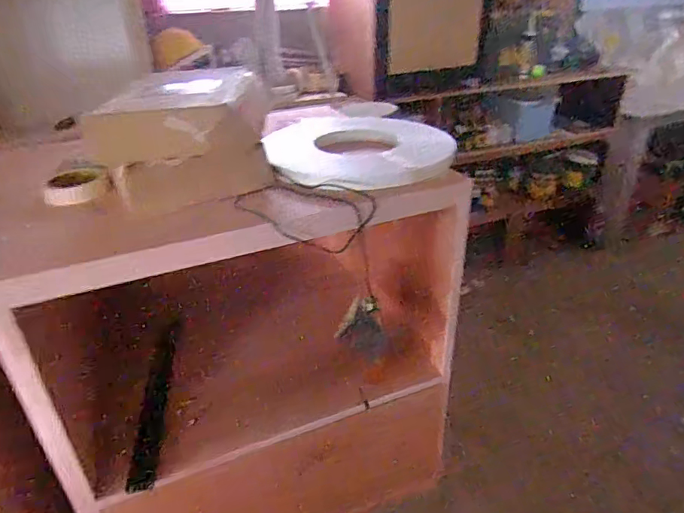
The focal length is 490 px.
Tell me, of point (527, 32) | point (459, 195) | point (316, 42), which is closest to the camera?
point (459, 195)

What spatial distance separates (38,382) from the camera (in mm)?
632

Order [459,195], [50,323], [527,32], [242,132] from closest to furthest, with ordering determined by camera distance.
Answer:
[50,323]
[242,132]
[459,195]
[527,32]

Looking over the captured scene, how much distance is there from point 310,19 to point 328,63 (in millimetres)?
189

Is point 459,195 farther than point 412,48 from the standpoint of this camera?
No

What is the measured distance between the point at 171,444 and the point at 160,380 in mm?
107

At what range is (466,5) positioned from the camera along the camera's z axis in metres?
2.06

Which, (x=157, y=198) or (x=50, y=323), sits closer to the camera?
(x=50, y=323)

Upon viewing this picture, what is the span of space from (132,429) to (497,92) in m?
2.10

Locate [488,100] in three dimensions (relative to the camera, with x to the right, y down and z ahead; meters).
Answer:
(0.680, -0.725, 2.281)

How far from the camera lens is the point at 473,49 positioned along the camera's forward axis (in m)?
2.16

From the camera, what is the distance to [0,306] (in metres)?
0.59

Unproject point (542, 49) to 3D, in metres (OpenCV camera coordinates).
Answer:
(0.975, -1.011, 2.403)

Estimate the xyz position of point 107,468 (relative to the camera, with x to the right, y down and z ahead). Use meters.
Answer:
(-0.350, 0.316, 0.718)

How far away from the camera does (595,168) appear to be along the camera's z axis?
2.37 meters

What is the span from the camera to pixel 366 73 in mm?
2046

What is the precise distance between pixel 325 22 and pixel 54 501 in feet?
5.94

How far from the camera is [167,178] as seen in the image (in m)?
0.70

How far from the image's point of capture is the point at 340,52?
202.5cm

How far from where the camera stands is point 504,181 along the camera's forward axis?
2489 millimetres

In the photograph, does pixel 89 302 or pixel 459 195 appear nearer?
pixel 89 302

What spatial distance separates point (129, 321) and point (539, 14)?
2.09 m

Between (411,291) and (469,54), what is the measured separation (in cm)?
165.2
